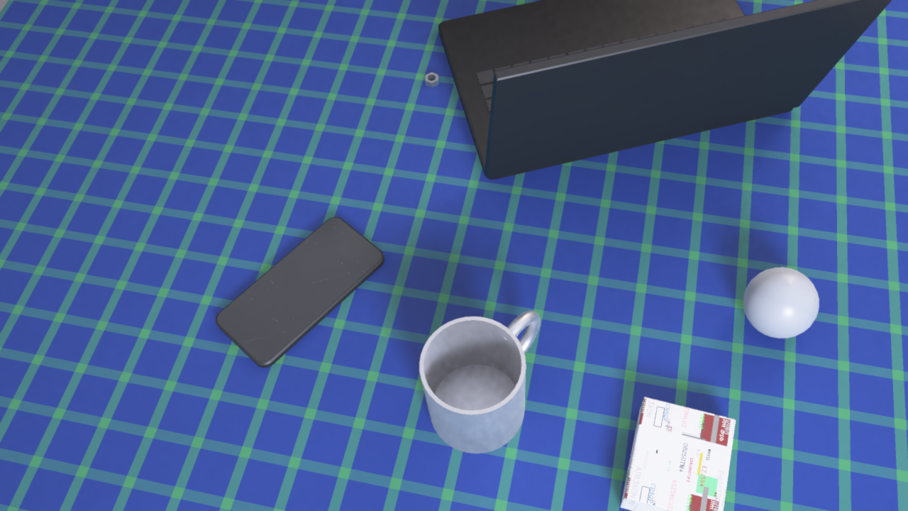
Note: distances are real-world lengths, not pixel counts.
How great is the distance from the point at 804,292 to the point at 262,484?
1.458 ft

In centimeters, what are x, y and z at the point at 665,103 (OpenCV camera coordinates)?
(18.0, -12.9, 71.8)

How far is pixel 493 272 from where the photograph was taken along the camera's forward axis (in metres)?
0.741

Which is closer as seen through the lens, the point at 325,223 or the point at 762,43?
the point at 762,43

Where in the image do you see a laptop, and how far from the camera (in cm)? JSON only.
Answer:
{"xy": [635, 72], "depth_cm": 64.6}

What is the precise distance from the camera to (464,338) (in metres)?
0.647

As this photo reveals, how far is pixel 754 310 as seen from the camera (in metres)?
0.665

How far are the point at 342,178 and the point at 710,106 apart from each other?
34.4 cm

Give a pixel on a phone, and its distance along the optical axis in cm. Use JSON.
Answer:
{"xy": [299, 291], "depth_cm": 73.3}

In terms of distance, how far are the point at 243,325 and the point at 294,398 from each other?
0.081m

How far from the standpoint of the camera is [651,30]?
86.3cm

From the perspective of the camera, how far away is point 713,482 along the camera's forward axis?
1.988ft

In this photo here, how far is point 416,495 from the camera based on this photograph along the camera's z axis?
64.3 centimetres

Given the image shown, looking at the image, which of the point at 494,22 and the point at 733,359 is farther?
the point at 494,22

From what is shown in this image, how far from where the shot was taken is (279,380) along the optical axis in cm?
69.9

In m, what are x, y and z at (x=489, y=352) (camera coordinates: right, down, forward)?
(0.028, 0.076, 0.666)

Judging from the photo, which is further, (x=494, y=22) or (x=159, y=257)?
(x=494, y=22)

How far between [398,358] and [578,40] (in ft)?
1.266

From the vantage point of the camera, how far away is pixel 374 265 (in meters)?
0.742
